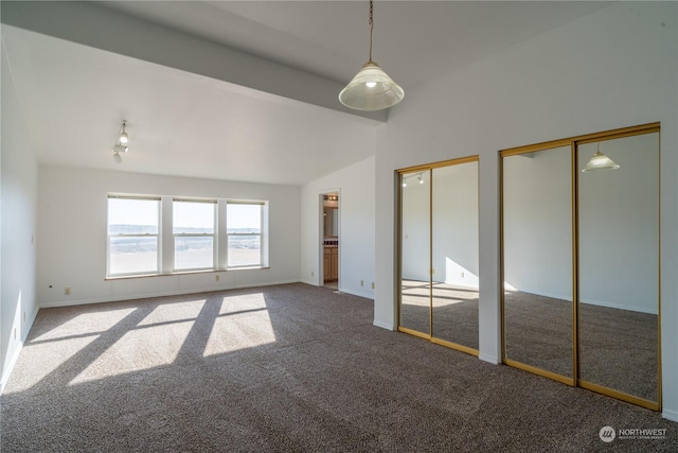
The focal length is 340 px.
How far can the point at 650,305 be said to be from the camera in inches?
100

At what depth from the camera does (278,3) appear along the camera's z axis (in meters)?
2.45

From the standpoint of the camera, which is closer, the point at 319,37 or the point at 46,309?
the point at 319,37

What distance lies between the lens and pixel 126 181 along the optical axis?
6223 millimetres

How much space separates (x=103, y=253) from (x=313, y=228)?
13.3 feet

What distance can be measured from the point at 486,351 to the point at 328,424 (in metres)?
1.90

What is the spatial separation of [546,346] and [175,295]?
616 cm

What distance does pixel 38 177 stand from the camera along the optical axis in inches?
214

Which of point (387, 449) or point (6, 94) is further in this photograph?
point (6, 94)

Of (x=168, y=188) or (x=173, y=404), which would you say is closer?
(x=173, y=404)

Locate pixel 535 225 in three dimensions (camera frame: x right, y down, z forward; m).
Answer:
(1.86, -0.01, 3.20)

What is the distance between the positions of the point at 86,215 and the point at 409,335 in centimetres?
572

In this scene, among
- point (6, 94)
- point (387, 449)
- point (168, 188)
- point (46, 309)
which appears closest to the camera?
point (387, 449)

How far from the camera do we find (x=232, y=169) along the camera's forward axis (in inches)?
254

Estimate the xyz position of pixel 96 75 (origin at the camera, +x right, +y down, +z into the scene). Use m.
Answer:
(-2.21, -1.37, 3.08)

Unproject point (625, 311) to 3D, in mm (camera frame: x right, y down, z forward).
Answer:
(2314, 684, 2727)

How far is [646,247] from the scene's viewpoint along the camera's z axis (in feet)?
8.46

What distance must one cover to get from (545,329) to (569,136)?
68.4 inches

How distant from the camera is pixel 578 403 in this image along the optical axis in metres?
2.54

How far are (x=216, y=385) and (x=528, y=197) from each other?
330cm

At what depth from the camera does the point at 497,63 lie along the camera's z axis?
3.30 metres

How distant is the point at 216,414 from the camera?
2.40 meters

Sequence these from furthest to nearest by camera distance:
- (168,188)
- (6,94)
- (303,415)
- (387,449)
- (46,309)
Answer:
(168,188) > (46,309) > (6,94) > (303,415) > (387,449)
